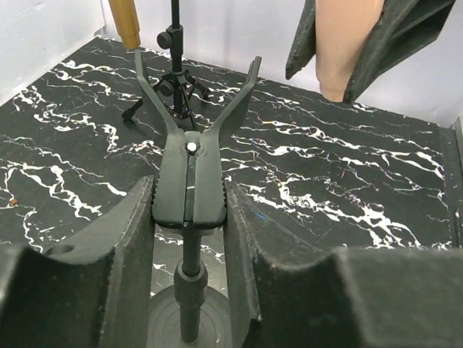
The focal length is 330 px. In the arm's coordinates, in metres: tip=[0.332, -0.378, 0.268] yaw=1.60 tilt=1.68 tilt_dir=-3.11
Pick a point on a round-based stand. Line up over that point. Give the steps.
Round-based stand: pixel (163, 328)
Where the gripper would land: (190, 187)
Offset right in the picture ≈ -0.022 m
Offset up in the picture ≈ 0.018 m (as if seen from straight overhead; perspective puts the point's pixel below the landing spot)
Picture right, in the arm's axes = (cos(yaw), sin(yaw)) = (cos(1.60), sin(1.60)) = (-0.029, 1.000)
Picture up, in the arm's axes = (-sin(yaw), cos(yaw)) = (-1.000, -0.029)
Move = offset right · picture right + offset up · picture up = -0.022 · (-0.029, 1.000) + 0.018 · (-1.000, -0.029) = (-0.017, -0.023) m
Goal = tip + move = (0.332, -0.378) + (-0.017, -0.023) = (0.315, -0.401) m
Length of the move = √((-0.017)² + (-0.023)²) = 0.029 m
Already lined up (within 0.02 m)? 0.029 ≥ 0.02, so no
